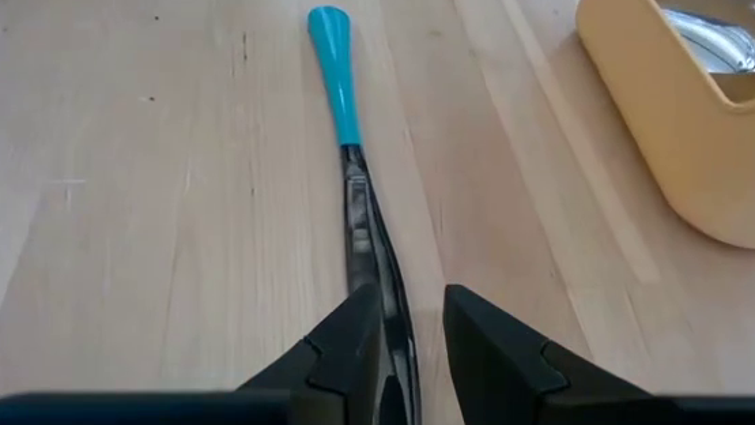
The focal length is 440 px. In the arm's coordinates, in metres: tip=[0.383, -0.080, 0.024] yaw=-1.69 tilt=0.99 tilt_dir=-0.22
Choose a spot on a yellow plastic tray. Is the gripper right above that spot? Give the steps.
Yellow plastic tray: pixel (703, 135)
Where the gripper would land: (390, 352)
Error right in the picture ≈ 0.123 m
Error up in the picture ≈ 0.083 m
Picture right, in the arm's axes = (cos(yaw), sin(yaw)) = (cos(-1.69), sin(-1.69)) = (-0.119, -0.993)
Picture up, in the arm's axes = (-sin(yaw), cos(yaw)) = (0.993, -0.119)
Move = error right * picture right + error up * picture up = 0.123 * (-0.119, -0.993) + 0.083 * (0.993, -0.119) = (0.068, -0.132) m
New position = tip + move = (0.383, -0.080) + (0.068, -0.132) = (0.451, -0.212) m
Length of the move = sqrt(0.068^2 + (-0.132)^2) = 0.148 m
Lined up (within 0.02 m)? 0.148 >= 0.02, so no
